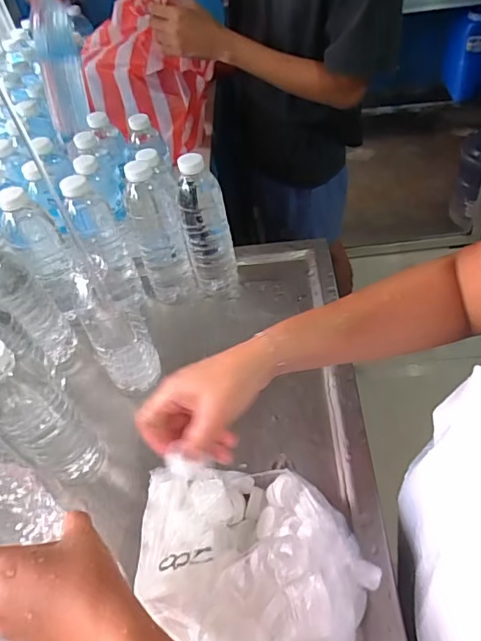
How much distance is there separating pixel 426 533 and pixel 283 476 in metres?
0.144

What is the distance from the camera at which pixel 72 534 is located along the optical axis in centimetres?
38.4

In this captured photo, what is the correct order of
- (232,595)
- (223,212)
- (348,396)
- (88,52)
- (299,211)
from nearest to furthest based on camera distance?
(232,595) → (348,396) → (223,212) → (88,52) → (299,211)

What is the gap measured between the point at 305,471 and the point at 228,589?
166 millimetres

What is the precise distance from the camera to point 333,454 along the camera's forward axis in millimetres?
539

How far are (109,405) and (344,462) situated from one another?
0.338 metres

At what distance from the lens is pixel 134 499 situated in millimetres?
553

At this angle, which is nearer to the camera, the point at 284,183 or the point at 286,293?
the point at 286,293

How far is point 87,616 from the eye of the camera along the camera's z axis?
331mm

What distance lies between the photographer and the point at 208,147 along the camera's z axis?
1.066 m

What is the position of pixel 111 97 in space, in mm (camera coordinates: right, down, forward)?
(-244, -432, 918)

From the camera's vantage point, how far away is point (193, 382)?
0.420 meters

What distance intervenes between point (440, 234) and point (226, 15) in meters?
1.192

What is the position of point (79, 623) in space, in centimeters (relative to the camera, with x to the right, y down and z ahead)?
(-10.0, 19.1, 33.4)

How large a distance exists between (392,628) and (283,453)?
19.1cm

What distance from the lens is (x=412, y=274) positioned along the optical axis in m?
0.438

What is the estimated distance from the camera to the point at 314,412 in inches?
22.90

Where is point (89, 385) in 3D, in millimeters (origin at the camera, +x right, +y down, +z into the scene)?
(-202, 86, 685)

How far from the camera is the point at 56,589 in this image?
34.6cm

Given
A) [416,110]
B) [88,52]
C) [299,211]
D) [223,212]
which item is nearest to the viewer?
[223,212]

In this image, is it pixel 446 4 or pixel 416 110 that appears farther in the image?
pixel 416 110

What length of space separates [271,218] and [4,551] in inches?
39.71
